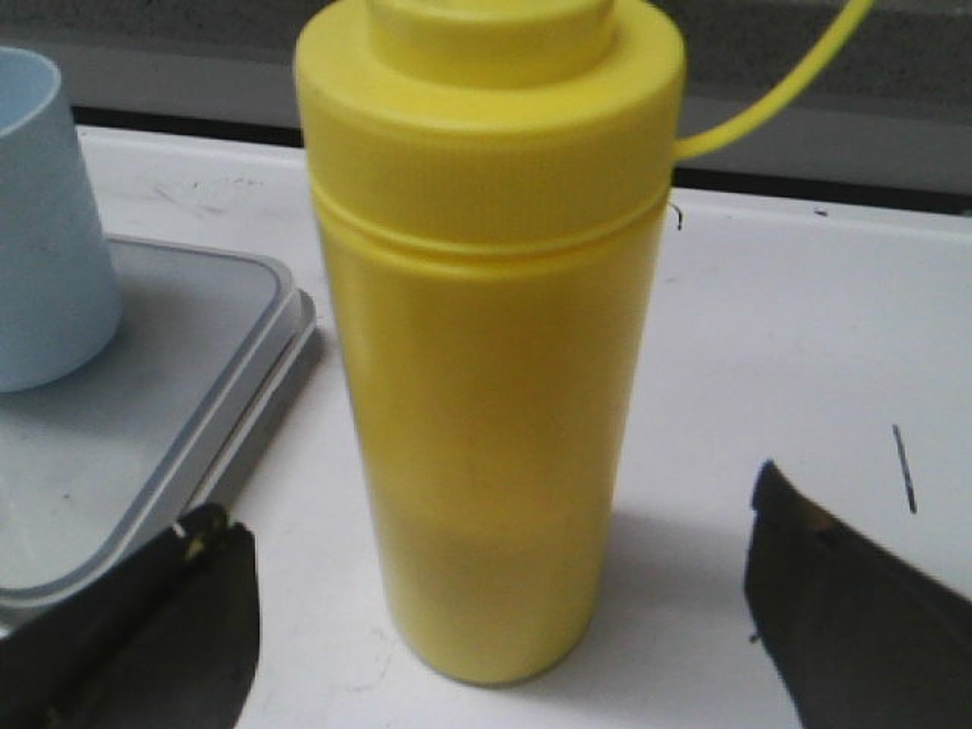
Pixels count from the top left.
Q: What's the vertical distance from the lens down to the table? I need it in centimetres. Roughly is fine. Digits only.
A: 21
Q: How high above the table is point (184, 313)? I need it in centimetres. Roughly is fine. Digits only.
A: 4
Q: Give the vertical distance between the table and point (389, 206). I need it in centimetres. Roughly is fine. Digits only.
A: 15
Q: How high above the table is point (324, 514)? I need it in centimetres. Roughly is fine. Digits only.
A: 0
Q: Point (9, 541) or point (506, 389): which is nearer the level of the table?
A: point (9, 541)
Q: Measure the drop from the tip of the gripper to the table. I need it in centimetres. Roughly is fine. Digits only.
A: 10
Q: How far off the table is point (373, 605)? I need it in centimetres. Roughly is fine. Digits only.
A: 0
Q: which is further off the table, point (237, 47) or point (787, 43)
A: point (787, 43)
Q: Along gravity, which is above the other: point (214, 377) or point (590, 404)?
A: point (590, 404)
